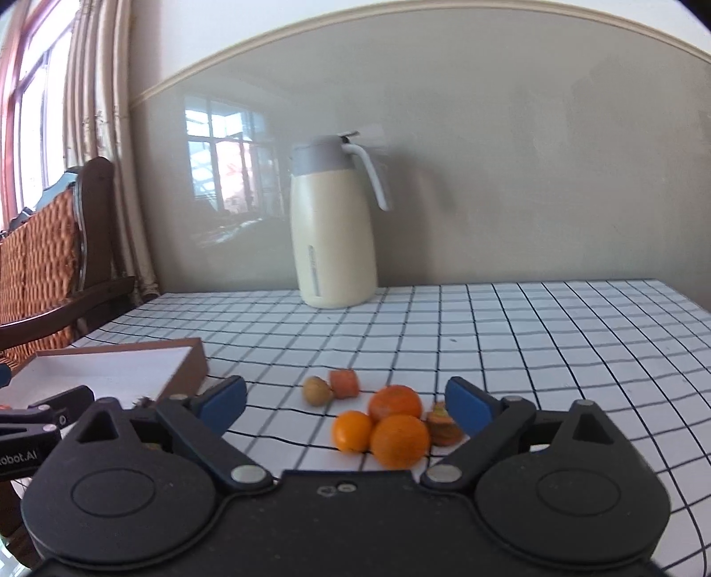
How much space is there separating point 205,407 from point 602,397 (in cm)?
31.6

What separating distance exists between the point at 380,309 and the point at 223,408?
1.374 feet

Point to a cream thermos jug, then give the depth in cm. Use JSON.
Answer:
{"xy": [331, 231], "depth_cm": 49.8}

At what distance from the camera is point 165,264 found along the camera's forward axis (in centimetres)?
79.7

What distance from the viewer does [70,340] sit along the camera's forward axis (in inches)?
24.35

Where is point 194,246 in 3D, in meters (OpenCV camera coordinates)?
(-0.383, -0.140, 0.750)

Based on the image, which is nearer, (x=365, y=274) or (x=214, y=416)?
(x=214, y=416)

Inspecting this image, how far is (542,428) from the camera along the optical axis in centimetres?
7.5

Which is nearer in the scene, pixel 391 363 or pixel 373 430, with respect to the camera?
pixel 373 430

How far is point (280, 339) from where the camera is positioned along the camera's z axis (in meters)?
0.451

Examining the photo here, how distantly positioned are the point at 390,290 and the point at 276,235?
0.271 m

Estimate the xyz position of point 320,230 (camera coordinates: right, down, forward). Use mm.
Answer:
(-44, -111, 498)

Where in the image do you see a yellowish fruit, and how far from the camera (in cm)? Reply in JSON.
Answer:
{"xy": [317, 391], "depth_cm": 29.1}

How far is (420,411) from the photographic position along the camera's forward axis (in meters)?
0.244

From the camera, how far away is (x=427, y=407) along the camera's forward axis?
277 mm

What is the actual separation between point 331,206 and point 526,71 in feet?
1.496

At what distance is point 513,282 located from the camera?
1.891 ft

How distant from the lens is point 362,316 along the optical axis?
0.497 meters

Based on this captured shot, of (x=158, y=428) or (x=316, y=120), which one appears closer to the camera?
(x=158, y=428)
